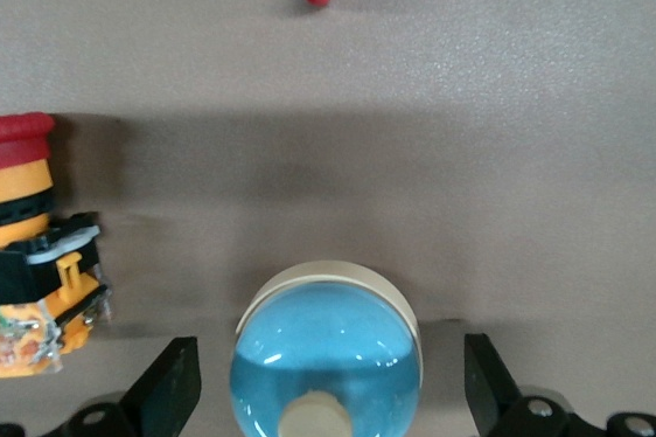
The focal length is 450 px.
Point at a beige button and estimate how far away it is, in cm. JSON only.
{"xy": [315, 429], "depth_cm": 11.6}
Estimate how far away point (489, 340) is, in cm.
14.1
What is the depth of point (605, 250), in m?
0.148
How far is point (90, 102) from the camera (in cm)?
14.8
